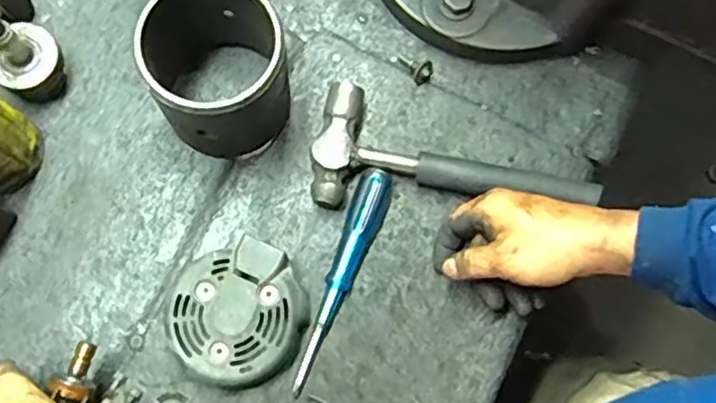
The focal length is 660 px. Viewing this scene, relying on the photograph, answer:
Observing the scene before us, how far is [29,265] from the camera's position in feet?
1.836

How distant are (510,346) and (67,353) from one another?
367 mm

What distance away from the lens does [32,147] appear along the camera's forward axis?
0.556m

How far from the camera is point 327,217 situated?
0.583 m

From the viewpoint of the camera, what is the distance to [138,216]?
1.882 feet

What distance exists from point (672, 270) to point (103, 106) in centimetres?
48.2

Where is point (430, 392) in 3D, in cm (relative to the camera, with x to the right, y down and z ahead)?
(6.0, 15.9, 55.8)

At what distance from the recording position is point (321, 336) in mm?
552

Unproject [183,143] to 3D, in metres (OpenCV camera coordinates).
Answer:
(-0.155, -0.051, 0.586)

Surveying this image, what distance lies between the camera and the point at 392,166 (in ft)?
1.880

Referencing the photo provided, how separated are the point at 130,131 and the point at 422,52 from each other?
274 mm

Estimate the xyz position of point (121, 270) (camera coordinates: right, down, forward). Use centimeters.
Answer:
(-20.2, 5.8, 56.3)

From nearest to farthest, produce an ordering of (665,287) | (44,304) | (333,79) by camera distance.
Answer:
(665,287)
(44,304)
(333,79)

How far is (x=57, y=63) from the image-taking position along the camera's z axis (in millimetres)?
566

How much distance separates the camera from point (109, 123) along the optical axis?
23.12 inches

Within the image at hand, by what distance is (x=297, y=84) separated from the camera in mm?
610

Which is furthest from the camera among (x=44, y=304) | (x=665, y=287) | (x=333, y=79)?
(x=333, y=79)

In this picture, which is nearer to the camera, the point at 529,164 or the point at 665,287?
the point at 665,287

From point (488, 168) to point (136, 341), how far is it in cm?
32.9

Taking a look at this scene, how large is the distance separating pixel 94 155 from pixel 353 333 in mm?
275

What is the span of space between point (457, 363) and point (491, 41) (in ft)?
0.919

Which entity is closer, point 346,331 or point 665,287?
point 665,287
